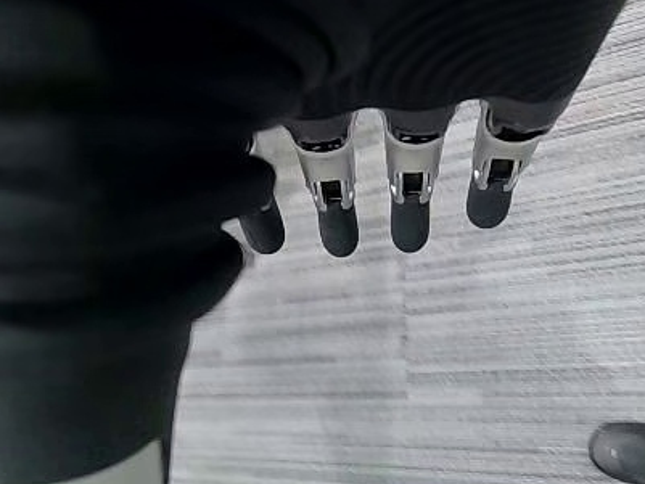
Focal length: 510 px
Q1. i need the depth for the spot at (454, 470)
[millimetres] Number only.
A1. 597

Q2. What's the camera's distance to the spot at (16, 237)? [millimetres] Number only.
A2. 50

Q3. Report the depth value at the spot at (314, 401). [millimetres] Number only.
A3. 726

